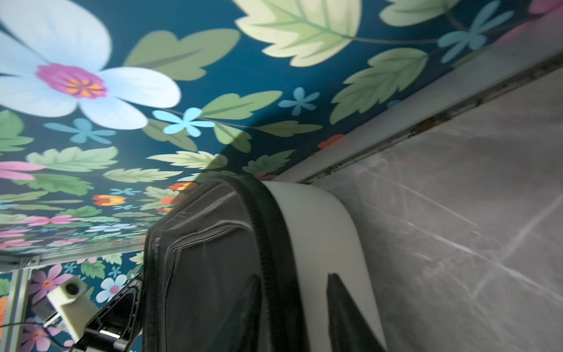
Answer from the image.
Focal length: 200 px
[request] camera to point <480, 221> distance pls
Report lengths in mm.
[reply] roughly 110 millimetres
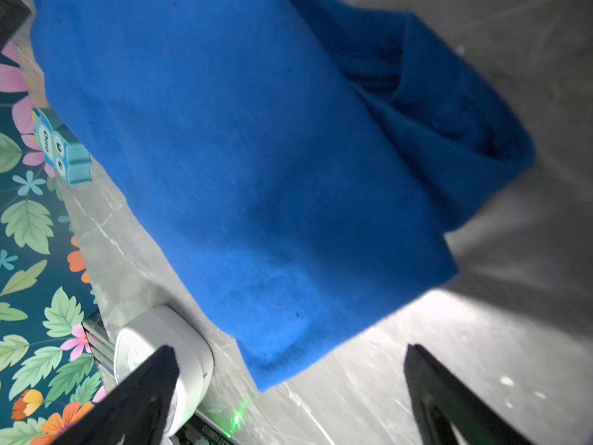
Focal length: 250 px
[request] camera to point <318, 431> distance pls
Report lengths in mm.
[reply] roughly 192 millimetres
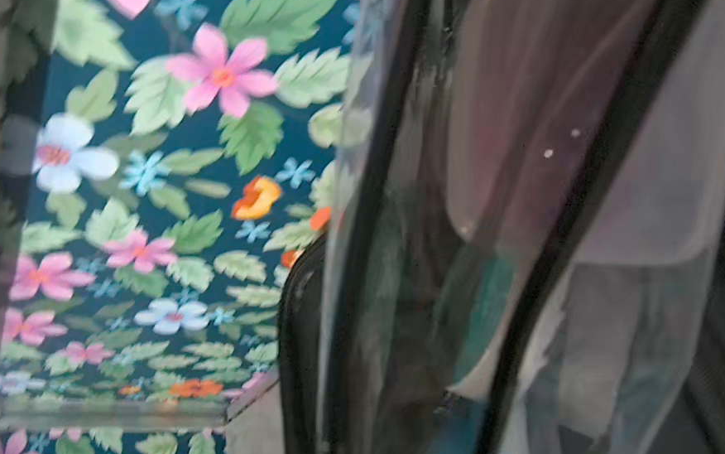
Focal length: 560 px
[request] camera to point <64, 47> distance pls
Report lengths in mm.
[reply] roughly 351 millimetres
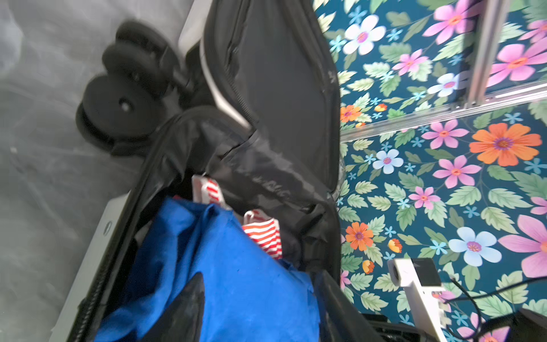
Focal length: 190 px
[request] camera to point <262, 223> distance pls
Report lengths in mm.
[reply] roughly 292 millimetres
